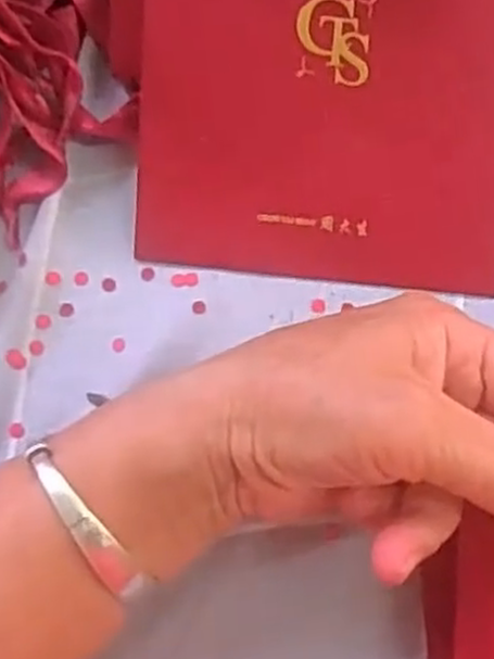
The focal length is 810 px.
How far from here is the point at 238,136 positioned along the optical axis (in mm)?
298

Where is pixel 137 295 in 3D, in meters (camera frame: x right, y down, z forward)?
(-0.040, -0.013, 0.315)

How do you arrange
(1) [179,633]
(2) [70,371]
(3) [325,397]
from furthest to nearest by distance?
(2) [70,371] → (1) [179,633] → (3) [325,397]

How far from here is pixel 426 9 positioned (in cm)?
27.8

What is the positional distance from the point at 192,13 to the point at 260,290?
0.335 ft

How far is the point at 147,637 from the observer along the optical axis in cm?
27.9

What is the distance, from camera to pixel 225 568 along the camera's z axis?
0.282 meters

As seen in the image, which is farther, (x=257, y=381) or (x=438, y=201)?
(x=438, y=201)

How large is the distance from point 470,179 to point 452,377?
9.2 centimetres

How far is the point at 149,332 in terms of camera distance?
0.310 metres

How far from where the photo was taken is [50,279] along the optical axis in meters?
0.316

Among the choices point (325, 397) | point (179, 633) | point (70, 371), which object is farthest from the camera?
point (70, 371)

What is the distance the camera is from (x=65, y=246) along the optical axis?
1.048 feet

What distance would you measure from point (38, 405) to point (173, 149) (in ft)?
0.346

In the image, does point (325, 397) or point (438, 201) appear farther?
point (438, 201)

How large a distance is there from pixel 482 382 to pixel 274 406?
6.6 cm

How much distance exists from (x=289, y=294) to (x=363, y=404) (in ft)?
0.351

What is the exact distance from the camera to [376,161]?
0.294 metres

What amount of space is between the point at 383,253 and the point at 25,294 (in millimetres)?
135

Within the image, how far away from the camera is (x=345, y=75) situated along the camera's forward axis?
0.288m

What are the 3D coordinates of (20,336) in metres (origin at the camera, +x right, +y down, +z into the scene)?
(-0.082, 0.002, 0.311)

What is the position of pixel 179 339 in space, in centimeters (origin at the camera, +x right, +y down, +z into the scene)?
(-2.4, 0.3, 30.7)

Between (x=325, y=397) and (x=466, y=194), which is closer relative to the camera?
(x=325, y=397)
